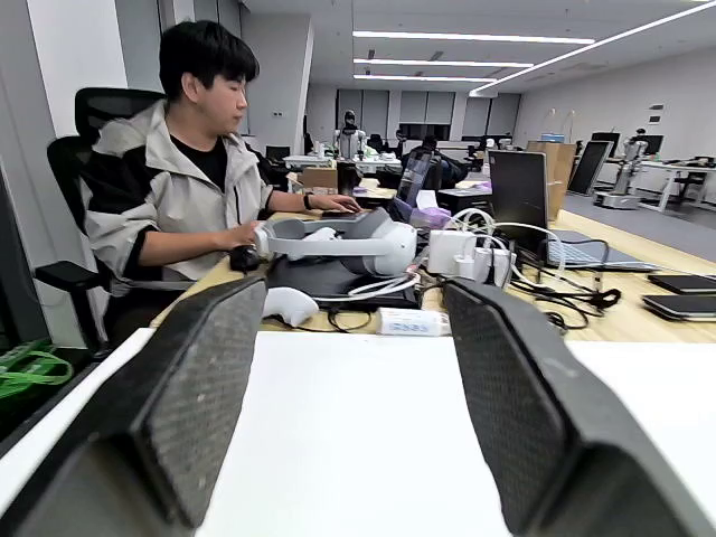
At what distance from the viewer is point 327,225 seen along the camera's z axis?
2.449 ft

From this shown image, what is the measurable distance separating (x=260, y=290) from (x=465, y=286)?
55mm

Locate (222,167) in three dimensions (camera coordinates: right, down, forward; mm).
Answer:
(-370, -304, 938)

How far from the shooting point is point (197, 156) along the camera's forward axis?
2.918ft

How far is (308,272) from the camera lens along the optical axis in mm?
620

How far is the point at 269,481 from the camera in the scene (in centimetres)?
26.3

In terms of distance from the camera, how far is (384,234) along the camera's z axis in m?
0.562

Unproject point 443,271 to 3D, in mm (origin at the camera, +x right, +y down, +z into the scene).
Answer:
(158, -11, 609)

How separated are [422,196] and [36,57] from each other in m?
1.290

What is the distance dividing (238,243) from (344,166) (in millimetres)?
724

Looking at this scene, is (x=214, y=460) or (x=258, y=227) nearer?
(x=214, y=460)

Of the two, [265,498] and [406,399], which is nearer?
[265,498]

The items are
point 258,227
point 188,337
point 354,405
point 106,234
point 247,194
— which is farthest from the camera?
point 247,194

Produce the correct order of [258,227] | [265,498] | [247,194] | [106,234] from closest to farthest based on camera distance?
[265,498] < [258,227] < [106,234] < [247,194]

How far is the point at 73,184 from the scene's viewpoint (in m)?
0.912

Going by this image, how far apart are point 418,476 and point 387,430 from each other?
1.94 inches

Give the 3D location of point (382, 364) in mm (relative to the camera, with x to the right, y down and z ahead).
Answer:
(31, 104, 403)

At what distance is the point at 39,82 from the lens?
41.65 inches

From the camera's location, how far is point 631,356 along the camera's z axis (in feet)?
1.437

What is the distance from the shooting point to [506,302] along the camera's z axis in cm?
7.2

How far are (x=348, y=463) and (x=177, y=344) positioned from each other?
261 millimetres

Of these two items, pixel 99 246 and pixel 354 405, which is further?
pixel 99 246

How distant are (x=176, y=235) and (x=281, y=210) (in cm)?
43.2
